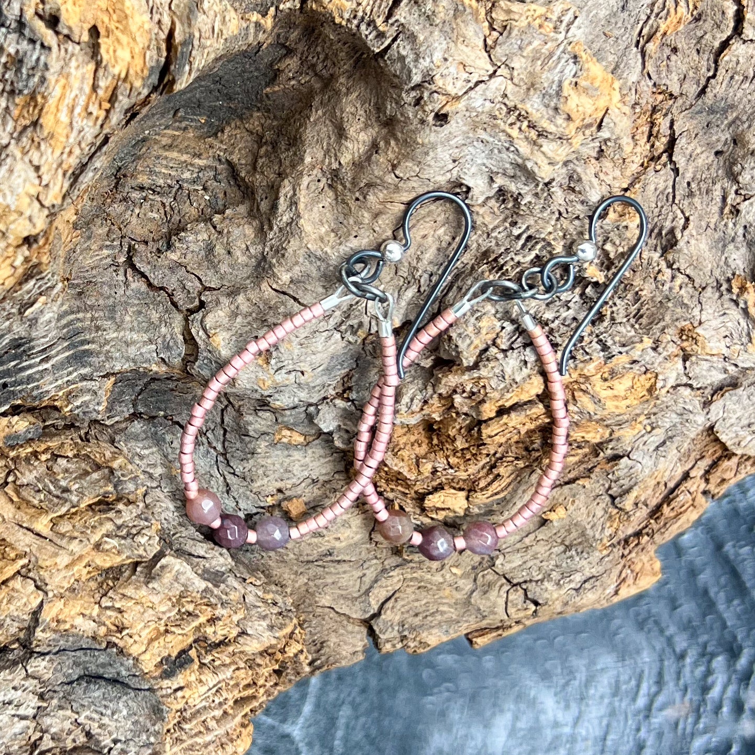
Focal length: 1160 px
The distance between the camera and the silver ear wire at (618, 274) comes out to 0.125 meters.
The earring at (556, 392) has a width of 0.021 meters.
Judging from the image, the silver ear hook at (445, 269) is about 0.021 meters long.
The physical length of the silver ear wire at (618, 274) comes to roughly 0.020 meters.
At full length, the earring at (556, 392) measures close to 0.046 meters.
